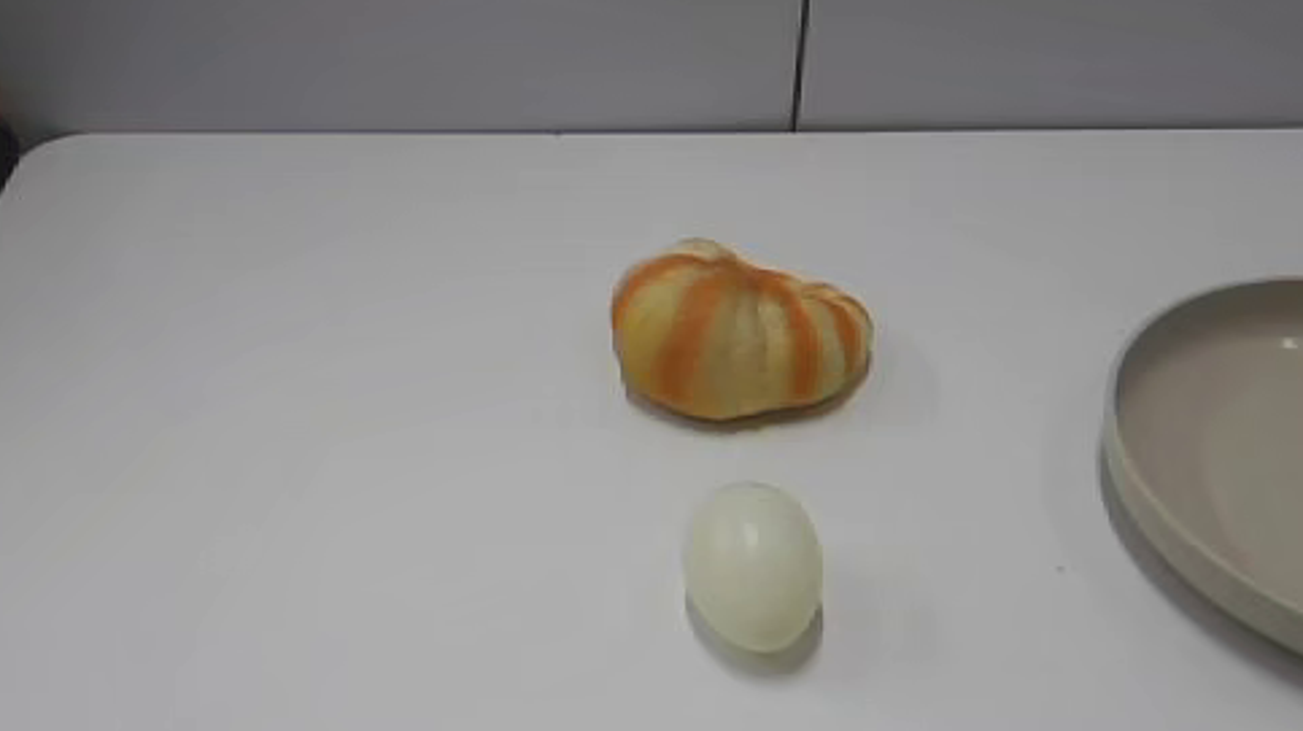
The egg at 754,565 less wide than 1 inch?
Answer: no
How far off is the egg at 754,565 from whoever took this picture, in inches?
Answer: 16.9 inches
